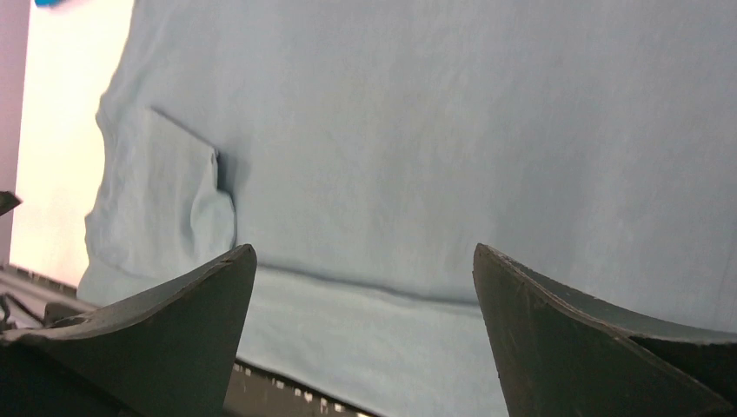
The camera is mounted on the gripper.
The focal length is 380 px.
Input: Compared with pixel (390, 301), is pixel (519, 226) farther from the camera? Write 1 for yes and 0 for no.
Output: 0
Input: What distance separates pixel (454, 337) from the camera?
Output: 28.2 centimetres
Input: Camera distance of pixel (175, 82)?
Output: 43.0 centimetres
